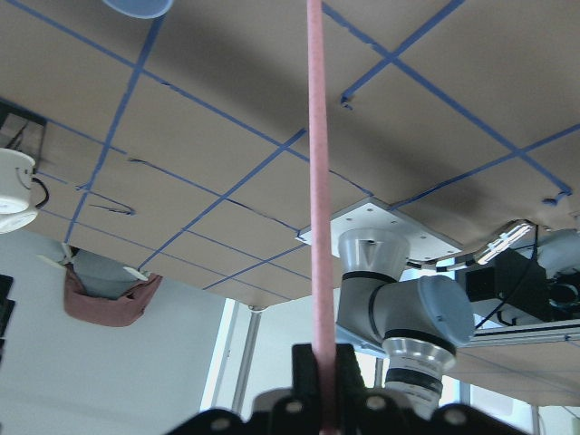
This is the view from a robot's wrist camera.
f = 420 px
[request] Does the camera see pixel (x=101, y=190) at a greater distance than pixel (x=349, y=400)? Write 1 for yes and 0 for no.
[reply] 1
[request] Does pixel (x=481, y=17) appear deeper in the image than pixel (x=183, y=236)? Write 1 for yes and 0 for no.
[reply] 0
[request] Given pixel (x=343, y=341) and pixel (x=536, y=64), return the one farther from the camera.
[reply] Pixel (x=343, y=341)
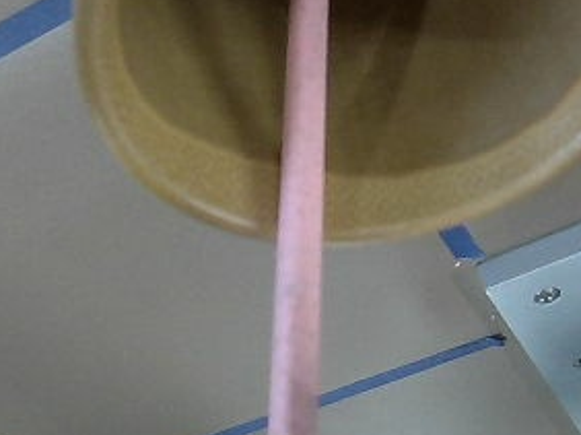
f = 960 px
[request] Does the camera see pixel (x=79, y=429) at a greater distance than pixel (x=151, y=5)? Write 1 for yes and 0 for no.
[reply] 1
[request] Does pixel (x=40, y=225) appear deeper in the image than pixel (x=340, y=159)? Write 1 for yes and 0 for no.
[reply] 1
